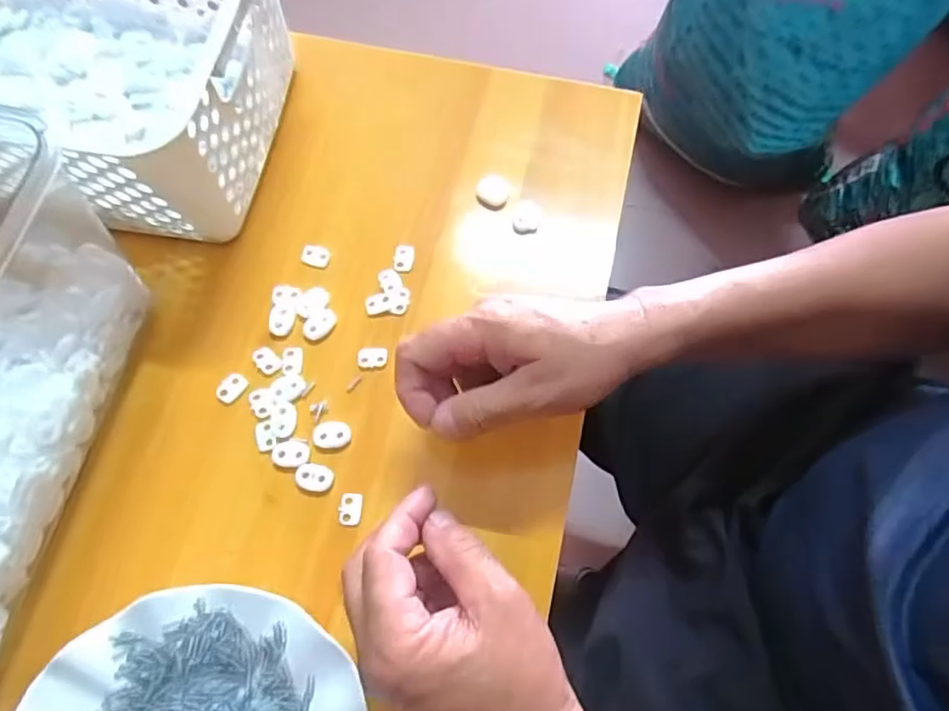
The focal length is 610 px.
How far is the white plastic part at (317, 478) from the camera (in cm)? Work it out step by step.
Edges: (294, 478), (334, 478)
True size ~ 2.5 cm
Apparent size = 334 - 294 = 40 px
Distance = focal length * true size / apparent size = 610 * 2.5 / 40 = 38.1 cm
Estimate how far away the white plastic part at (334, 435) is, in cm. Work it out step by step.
Edges: (312, 436), (351, 436)
True size ~ 2.5 cm
Apparent size = 351 - 312 = 39 px
Distance = focal length * true size / apparent size = 610 * 2.5 / 39 = 39.1 cm
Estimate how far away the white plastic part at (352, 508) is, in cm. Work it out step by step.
Edges: (350, 493), (350, 527)
True size ~ 2.1 cm
Apparent size = 527 - 493 = 34 px
Distance = focal length * true size / apparent size = 610 * 2.1 / 34 = 37.7 cm
